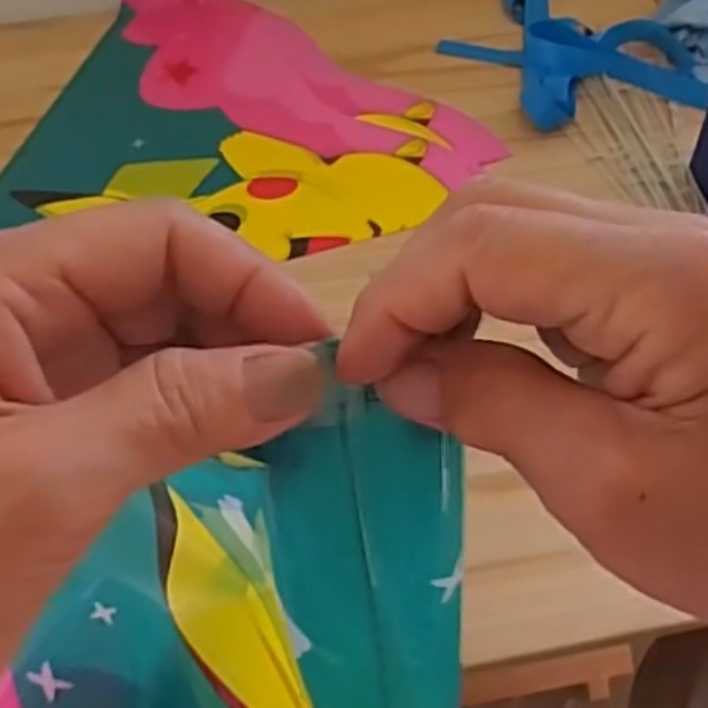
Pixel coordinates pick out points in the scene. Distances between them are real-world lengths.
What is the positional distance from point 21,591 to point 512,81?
30.69 inches

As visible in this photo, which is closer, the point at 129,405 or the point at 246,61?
the point at 129,405

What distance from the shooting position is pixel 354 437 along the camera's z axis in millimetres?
220

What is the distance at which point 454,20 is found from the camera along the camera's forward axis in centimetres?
93.1

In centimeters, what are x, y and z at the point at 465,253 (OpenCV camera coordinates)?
(2.2, -2.0, 17.0)

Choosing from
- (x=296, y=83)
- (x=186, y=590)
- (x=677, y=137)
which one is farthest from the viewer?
(x=296, y=83)

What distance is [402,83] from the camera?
2.865 ft

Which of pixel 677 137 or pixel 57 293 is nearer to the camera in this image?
pixel 57 293

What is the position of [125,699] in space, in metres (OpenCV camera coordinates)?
(-0.109, 0.165, 0.438)

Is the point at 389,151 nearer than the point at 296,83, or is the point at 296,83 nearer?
the point at 389,151

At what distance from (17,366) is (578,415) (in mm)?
113

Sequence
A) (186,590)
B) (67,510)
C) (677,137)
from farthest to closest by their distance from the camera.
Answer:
(677,137)
(186,590)
(67,510)

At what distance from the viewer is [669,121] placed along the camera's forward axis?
794mm

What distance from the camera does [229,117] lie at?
864mm

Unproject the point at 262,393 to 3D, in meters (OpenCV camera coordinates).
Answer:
(-0.019, 0.008, 0.189)

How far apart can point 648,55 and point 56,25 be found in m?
0.62

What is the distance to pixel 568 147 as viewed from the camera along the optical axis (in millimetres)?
788

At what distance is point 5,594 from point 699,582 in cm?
13.2

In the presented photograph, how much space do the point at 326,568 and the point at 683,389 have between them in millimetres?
122

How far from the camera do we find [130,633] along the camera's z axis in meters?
0.41

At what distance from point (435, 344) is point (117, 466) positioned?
7.2 centimetres

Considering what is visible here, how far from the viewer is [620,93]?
0.82m

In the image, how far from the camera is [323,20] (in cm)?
95.5
